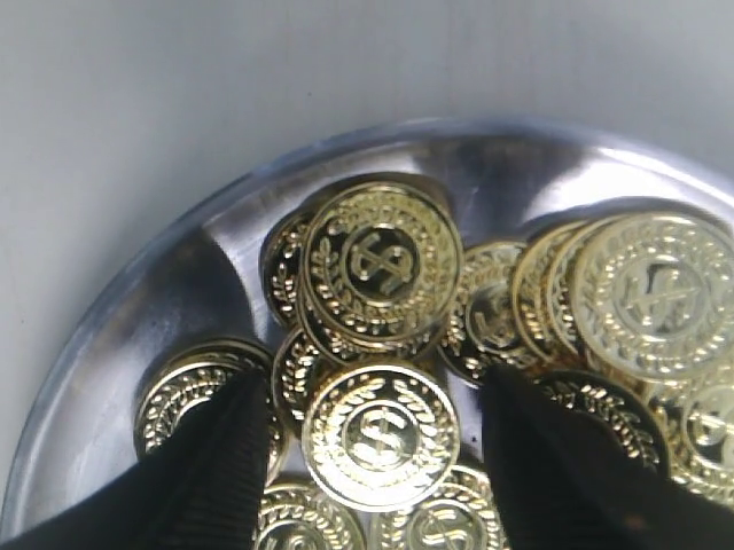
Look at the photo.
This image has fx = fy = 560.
How much should the end effector move right or left, up or down, and forward or back to get to the plate near <518, 177>? Round it.

3 centimeters right, 5 centimeters up and 2 centimeters forward in the gripper frame.

